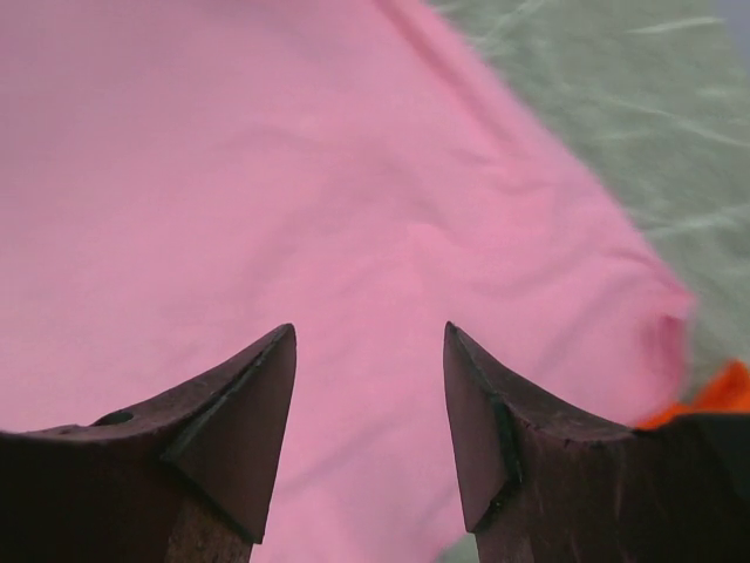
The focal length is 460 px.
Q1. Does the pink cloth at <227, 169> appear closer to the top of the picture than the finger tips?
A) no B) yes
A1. B

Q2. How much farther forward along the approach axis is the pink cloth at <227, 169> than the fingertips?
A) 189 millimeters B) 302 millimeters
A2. A

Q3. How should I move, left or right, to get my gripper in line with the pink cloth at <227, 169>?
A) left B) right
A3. A

